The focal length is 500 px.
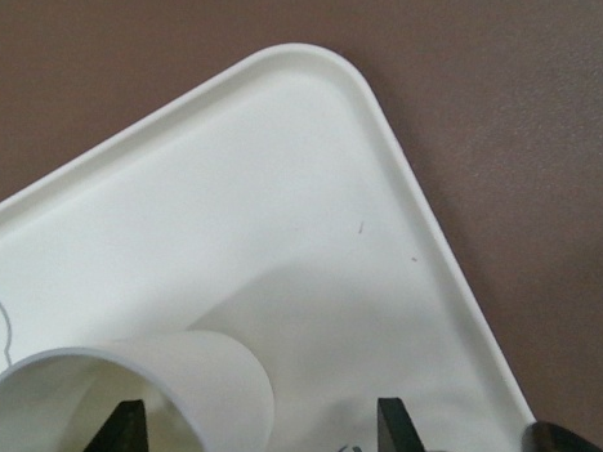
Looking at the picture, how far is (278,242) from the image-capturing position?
0.642ft

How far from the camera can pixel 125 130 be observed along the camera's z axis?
198mm

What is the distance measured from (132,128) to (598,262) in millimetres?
181

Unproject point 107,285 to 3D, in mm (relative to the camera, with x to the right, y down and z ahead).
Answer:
(-83, 25, 210)

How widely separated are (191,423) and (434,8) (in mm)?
166

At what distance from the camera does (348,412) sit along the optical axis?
0.19 meters

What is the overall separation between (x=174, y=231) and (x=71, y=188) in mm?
50

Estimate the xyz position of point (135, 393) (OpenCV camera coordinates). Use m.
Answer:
(-0.063, 0.064, 0.187)

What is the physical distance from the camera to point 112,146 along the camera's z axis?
0.20 metres

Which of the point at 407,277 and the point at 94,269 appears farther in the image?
the point at 94,269

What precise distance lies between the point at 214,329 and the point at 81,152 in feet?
0.32

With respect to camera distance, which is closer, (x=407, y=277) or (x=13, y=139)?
(x=407, y=277)

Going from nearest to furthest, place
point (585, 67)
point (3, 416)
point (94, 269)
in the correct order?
1. point (3, 416)
2. point (585, 67)
3. point (94, 269)

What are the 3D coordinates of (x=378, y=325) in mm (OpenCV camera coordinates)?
(29, 37, 188)

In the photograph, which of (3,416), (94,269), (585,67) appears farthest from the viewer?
(94,269)

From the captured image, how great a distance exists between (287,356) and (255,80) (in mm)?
108

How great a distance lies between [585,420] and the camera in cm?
17.6

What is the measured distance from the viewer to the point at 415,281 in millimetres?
185

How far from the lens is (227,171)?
20.0cm

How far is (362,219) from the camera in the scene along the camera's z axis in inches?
7.46

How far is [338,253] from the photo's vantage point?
191mm

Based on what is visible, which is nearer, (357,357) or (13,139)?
(357,357)
